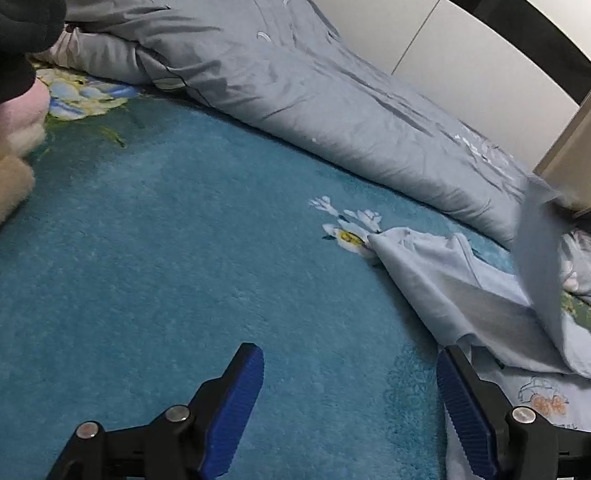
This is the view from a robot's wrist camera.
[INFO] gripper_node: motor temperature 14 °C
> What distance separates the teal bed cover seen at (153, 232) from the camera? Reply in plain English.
The teal bed cover seen at (153, 232) is at a depth of 22.7 centimeters.
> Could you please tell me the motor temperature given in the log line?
The motor temperature is 14 °C.
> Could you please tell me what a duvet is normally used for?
It is used to keep a person warm in bed.
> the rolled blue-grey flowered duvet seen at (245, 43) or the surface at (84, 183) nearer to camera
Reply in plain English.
Measured from the camera, the closer of the rolled blue-grey flowered duvet seen at (245, 43) and the surface at (84, 183) is the surface at (84, 183).
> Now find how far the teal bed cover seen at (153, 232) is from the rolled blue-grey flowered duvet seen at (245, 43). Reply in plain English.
Measured in 3D, the distance from the rolled blue-grey flowered duvet seen at (245, 43) to the teal bed cover seen at (153, 232) is 34.9 centimeters.
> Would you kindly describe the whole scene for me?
The view looks across a teal surface decorated with white and yellow flowers, with a long roll of grey fabric along the back. A light grey piece of clothing is on the right, partly lifted, and something plush in pink, tan and black shows at the left edge. Two dark gripper fingers reach in from the bottom.
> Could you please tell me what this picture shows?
A robot gripper is held over a bed with a teal flowered cover, where a pale grey garment lies near a long grey bundle of bedding.
